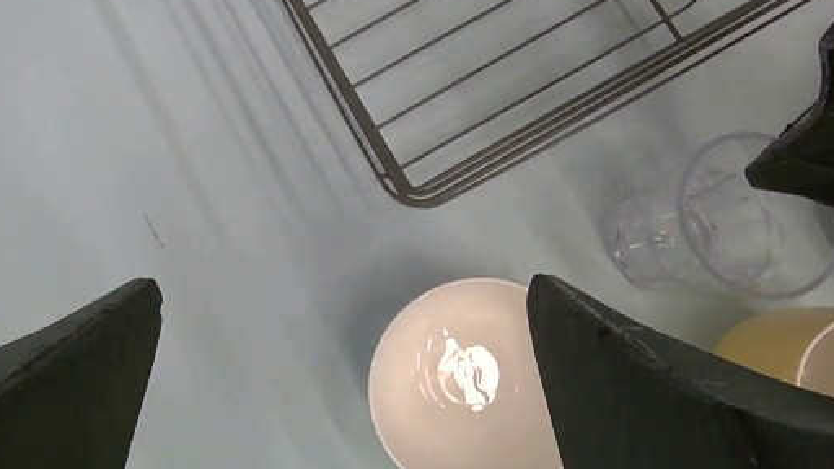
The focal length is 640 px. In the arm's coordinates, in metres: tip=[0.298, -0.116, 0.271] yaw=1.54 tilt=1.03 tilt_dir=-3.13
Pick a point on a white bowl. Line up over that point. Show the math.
White bowl: at (461, 386)
Spot straight below the gripper: (377, 303)
Gap right in the image ≈ 0.050 m
Gap up in the image ≈ -0.049 m
Image right, in the arm's axes = (cos(yaw), sin(yaw)) = (cos(1.54), sin(1.54)) = (0.031, 1.000)
Image up, in the arm's axes = (-sin(yaw), cos(yaw)) = (-1.000, 0.031)
Move = gap right × image right + gap up × image up = 0.050 × (0.031, 1.000) + (-0.049) × (-1.000, 0.031) = (0.051, 0.048) m
Target = tip + move = (0.298, -0.116) + (0.051, 0.048) = (0.349, -0.068) m
Distance to move = √(0.051² + 0.048²) = 0.070 m
Lined up already (within 0.02 m)? 0.070 ≥ 0.02, so no
